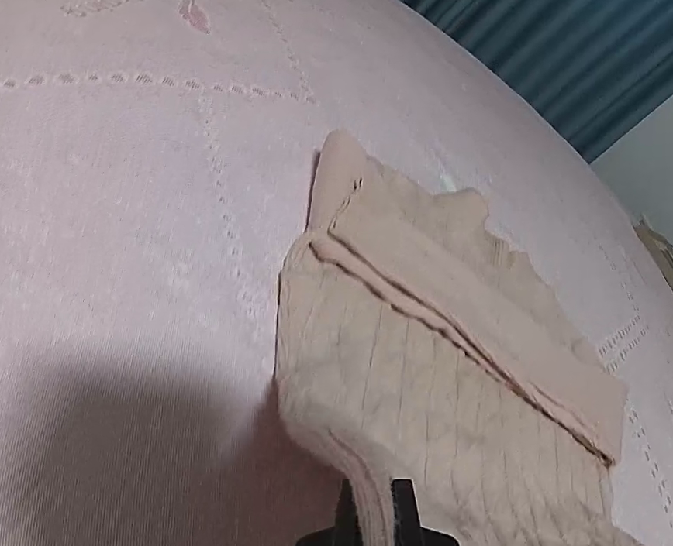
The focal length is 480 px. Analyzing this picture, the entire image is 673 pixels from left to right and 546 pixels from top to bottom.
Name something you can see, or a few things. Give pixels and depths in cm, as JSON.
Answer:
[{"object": "pink knit sweater", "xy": [442, 376], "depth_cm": 32.0}, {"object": "bed", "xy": [31, 221], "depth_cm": 22.6}]

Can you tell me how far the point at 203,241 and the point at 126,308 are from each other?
0.246 feet

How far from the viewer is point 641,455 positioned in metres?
0.474

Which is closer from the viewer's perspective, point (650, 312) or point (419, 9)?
point (650, 312)

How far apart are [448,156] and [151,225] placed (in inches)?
18.35

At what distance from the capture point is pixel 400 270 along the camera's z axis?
1.141ft

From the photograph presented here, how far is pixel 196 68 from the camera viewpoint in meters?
0.421

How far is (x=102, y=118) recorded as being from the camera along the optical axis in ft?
1.014

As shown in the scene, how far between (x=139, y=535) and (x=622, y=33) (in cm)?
235.2

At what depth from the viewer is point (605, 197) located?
1364 millimetres

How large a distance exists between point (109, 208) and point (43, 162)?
59 mm

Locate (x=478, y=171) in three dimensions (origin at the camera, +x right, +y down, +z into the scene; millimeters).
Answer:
(205, -156, 673)

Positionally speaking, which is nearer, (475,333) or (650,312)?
(475,333)

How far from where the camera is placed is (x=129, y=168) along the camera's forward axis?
0.961 ft

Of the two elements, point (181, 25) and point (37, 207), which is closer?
point (37, 207)

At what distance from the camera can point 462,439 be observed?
0.290 m

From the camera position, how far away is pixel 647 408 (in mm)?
571

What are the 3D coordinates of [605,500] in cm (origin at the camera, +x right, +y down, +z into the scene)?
(25.0, 20.2, 35.3)
